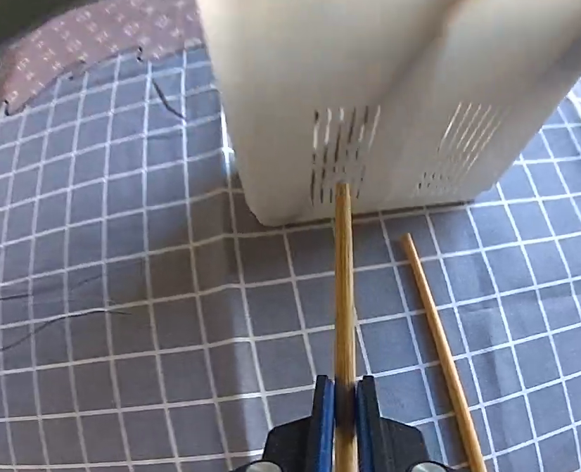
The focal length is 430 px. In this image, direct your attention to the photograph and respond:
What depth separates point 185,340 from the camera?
0.693 feet

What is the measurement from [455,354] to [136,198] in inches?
7.79

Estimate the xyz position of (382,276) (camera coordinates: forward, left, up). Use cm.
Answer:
(22.1, -4.8, -2.1)

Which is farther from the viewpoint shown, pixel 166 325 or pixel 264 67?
pixel 166 325

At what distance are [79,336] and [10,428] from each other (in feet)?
0.239

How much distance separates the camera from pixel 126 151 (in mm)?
259

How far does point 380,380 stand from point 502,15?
6.59 inches

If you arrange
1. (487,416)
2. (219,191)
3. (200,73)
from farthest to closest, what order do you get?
(200,73), (219,191), (487,416)

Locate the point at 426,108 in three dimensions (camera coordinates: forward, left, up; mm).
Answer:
(147, -48, 47)

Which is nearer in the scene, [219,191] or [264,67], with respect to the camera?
[264,67]

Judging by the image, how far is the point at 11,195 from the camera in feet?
0.830

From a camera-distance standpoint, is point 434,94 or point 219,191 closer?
point 434,94

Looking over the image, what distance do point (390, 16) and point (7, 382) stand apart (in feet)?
0.846

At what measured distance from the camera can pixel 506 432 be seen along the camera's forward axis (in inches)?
7.27

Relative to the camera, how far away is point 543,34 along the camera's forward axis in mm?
110

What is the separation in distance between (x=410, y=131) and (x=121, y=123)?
0.196 m

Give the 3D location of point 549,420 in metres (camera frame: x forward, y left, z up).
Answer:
(0.185, -0.137, -0.096)

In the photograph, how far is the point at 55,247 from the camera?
235 millimetres

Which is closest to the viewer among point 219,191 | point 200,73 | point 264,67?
point 264,67

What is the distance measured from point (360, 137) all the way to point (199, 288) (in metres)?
0.115

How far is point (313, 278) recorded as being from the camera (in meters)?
0.222

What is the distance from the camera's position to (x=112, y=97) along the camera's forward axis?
0.280m

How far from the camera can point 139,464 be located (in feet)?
0.610
